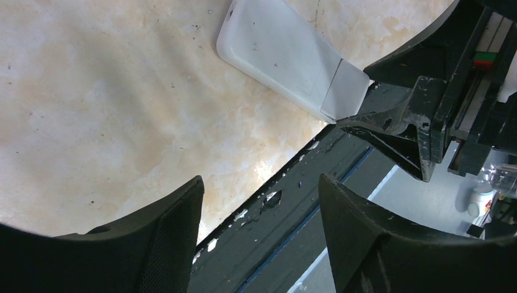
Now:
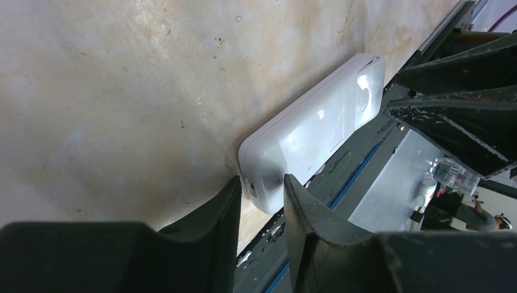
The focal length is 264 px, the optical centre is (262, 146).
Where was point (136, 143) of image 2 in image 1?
[139, 94]
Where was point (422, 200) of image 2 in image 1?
[475, 209]
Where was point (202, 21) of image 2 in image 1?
[181, 13]
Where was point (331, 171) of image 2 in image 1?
[329, 149]
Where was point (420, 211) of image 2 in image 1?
[478, 224]
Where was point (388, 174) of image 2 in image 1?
hidden
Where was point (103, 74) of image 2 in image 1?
[116, 45]
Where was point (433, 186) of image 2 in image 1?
[487, 193]
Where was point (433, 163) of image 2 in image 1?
[487, 170]
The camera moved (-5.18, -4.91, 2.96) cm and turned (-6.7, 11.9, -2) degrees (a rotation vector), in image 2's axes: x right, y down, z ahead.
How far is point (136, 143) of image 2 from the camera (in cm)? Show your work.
Same point in image 1: (139, 94)
Lens distortion: small
Without the rotation = (139, 94) rotated by (6.7, -11.9, 2) degrees = (61, 45)
Shift in y = 45 - 143 = -98 px
Pixels from centre = 45 - 146 = -101 px
Depth = (focal length * move down - pixels from centre * move ahead) / shift = (264 * (-4.91) - (-101) * 2.96) / (-98) = (-1296.24 - (-298.96)) / (-98) = -997.28 / (-98) = 10.2 cm
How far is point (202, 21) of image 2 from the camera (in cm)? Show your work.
Same point in image 1: (181, 13)
Lens distortion: small
Without the rotation = (181, 13) rotated by (6.7, -11.9, 2) degrees = (113, -48)
Shift in x = 113 - 202 = -89 px
Pixels from centre = 113 - 262 = -149 px
Depth = (focal length * move right - pixels from centre * move ahead) / shift = (264 * (-5.18) - (-149) * 2.96) / (-89) = (-1367.52 - (-441.04)) / (-89) = -926.48 / (-89) = 10.4 cm
